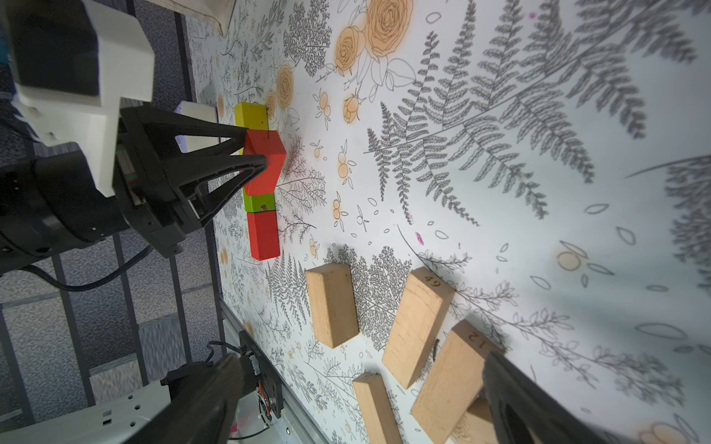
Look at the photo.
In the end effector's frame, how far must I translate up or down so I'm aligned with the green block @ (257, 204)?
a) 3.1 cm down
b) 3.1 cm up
a
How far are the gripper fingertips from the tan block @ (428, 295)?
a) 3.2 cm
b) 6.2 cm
b
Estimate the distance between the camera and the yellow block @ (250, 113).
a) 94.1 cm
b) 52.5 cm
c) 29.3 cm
c
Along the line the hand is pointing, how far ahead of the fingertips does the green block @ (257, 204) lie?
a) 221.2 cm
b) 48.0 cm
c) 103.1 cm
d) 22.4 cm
d
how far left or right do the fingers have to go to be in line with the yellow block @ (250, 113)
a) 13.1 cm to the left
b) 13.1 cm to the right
a
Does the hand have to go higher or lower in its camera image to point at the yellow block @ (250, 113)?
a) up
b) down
a
